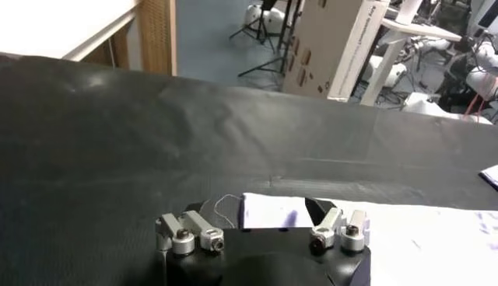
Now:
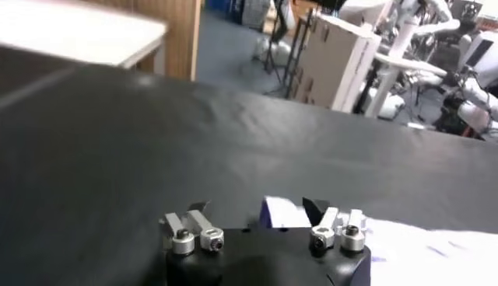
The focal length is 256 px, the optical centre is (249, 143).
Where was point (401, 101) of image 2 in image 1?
[404, 68]
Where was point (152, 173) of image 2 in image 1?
[89, 249]
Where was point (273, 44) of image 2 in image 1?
[265, 11]
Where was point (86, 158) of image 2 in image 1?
out of view
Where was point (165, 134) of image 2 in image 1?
[116, 168]
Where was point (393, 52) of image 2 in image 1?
[402, 17]
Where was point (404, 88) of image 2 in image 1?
[408, 54]
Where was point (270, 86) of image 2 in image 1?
[263, 58]
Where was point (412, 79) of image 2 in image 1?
[417, 44]
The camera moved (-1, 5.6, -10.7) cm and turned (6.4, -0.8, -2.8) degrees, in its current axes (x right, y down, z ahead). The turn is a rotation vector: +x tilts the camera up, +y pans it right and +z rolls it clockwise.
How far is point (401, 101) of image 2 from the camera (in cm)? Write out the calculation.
In image 1: (404, 68)
Lens distortion: small
Corrected for the turn = (404, 68) rotated by (-6.4, 0.8, 2.8) degrees = (408, 105)
Parallax in x = 408 − 401 = 7 px, too small to triangulate
Estimated depth ≈ 272.4 cm
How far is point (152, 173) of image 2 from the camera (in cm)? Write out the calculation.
In image 1: (89, 249)
Lens distortion: small
Corrected for the turn = (89, 249) rotated by (-6.4, 0.8, 2.8) degrees = (80, 275)
Parallax in y = 275 − 173 = 102 px
Pixels from centre = 275 − 143 = 132 px
Depth = (focal length × move down − pixels from centre × move ahead) ÷ parallax = (256 × 5.6 − 132 × (-10.7)) ÷ 102 = (1433.6 − (-1412.4)) ÷ 102 = 2846 ÷ 102 = 27.9 cm
